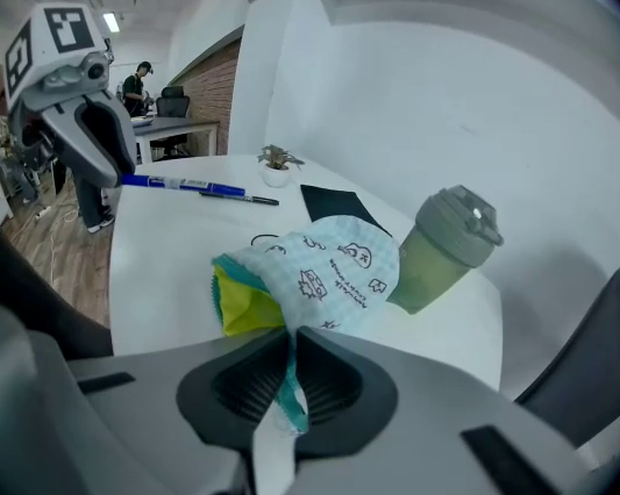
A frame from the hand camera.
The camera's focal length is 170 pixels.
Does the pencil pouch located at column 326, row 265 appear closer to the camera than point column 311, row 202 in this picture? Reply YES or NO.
YES
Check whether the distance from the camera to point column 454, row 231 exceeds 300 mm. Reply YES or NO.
NO
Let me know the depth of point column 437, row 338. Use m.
0.187 m
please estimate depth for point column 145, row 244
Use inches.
6.8 in
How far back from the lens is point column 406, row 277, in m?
0.189 m
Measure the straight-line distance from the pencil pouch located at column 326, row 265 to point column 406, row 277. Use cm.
10.6 cm
